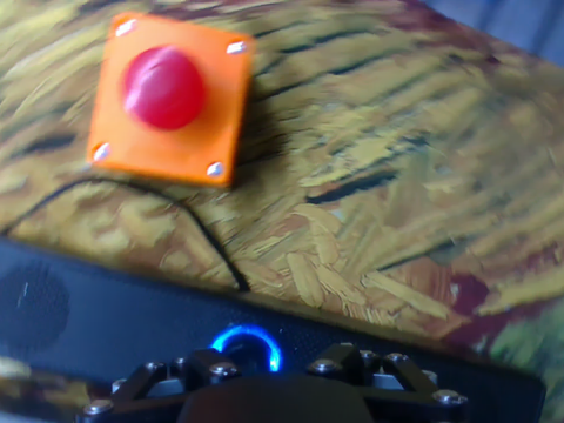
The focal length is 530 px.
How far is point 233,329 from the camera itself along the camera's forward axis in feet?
0.917

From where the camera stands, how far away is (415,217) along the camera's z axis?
0.341 metres

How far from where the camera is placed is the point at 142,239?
0.333m

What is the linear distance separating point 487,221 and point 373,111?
4.02 inches

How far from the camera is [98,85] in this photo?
0.335 metres

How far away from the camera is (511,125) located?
346 millimetres

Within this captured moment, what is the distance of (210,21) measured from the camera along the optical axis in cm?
34.0

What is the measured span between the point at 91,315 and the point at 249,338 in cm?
8.4

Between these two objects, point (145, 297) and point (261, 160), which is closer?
point (145, 297)

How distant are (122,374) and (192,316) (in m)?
0.046

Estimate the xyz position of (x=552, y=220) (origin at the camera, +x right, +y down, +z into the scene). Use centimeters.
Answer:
(17.5, 0.6, 34.4)

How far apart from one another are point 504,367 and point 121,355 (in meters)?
0.211

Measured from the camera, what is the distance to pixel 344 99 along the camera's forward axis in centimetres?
34.2

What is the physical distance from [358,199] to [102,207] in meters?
0.162

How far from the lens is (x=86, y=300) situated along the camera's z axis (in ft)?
0.913

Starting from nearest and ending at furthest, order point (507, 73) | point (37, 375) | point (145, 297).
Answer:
1. point (145, 297)
2. point (37, 375)
3. point (507, 73)

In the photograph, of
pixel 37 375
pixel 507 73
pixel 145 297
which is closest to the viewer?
pixel 145 297

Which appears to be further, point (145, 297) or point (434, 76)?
point (434, 76)

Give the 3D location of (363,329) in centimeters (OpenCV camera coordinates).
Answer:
(4.5, 6.5, 29.2)

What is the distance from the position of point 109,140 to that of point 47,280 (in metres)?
0.080

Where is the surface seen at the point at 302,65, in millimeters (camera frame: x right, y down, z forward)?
(13, -94, 341)

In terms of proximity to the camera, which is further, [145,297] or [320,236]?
[320,236]

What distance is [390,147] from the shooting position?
342mm
